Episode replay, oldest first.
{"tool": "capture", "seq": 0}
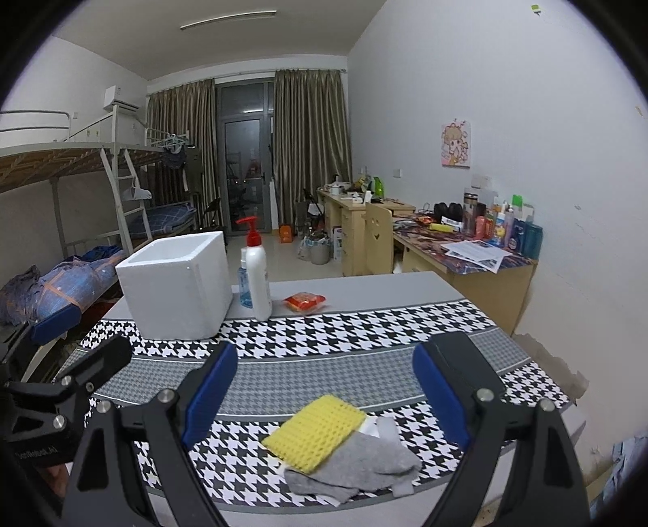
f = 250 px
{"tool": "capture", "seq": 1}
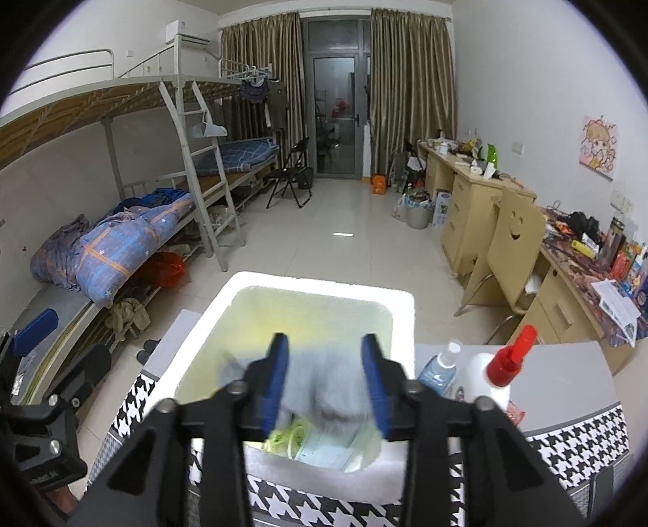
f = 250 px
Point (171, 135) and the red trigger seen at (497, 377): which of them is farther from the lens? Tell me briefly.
point (171, 135)

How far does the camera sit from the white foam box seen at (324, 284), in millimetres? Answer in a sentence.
It's 226 millimeters away.

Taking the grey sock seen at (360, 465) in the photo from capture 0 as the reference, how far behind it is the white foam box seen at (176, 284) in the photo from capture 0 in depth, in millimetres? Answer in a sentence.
It's 152 millimeters farther away.

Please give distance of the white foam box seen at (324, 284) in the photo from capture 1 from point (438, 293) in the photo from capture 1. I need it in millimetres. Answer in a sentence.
It comes to 1524 millimeters.

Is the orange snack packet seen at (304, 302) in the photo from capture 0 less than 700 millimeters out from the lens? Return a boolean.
true

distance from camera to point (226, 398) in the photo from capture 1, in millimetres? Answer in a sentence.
The camera is 72 millimeters from point (226, 398) in the photo from capture 1.

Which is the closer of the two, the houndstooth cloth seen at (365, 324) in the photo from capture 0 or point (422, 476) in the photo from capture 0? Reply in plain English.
Point (422, 476) in the photo from capture 0, by the look of it.

